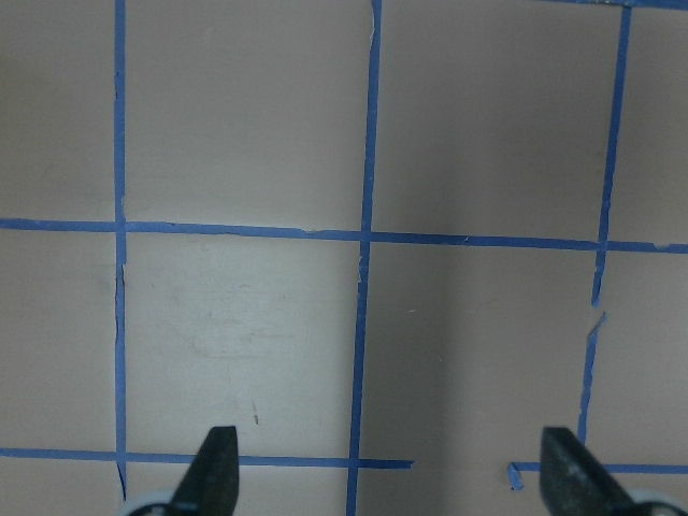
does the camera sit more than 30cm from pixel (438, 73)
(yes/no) yes
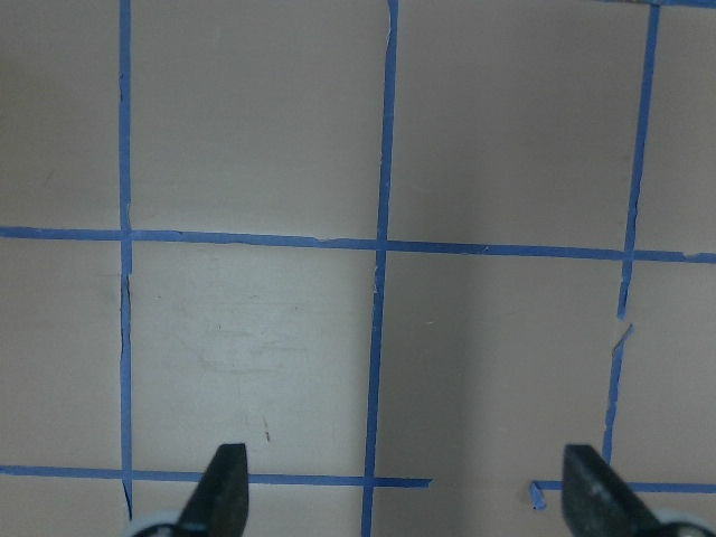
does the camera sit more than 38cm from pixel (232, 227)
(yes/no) yes
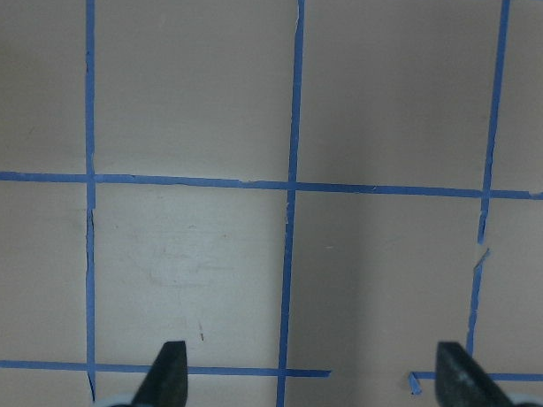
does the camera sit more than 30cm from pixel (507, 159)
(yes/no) yes
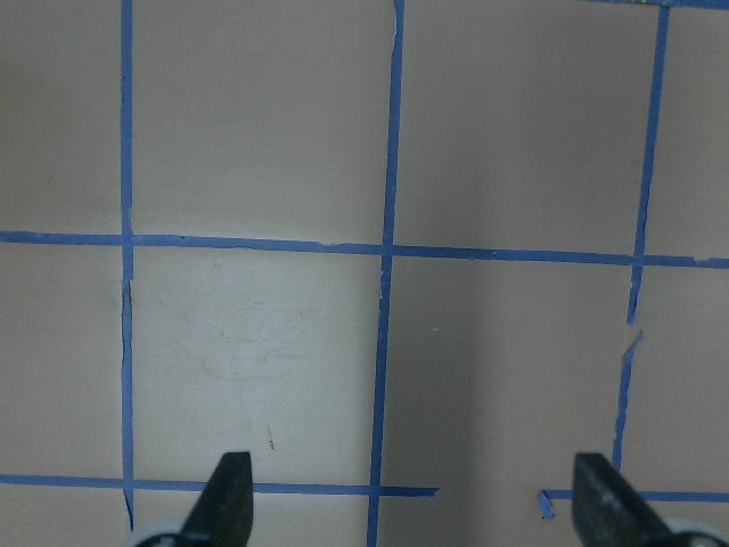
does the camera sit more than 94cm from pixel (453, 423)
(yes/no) no
